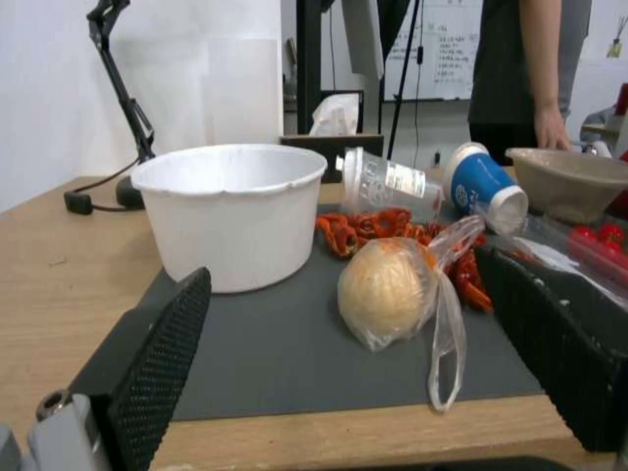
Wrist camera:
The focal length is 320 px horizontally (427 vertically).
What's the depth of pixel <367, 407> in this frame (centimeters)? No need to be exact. Close to 23 cm.
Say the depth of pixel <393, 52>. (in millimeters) 2368 mm.
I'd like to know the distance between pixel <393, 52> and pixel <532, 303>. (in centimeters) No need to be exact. About 257 cm.
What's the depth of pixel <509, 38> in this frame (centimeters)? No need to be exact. It's about 103 cm away.
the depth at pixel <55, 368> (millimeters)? I'd say 260 mm.
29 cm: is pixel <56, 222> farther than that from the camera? Yes
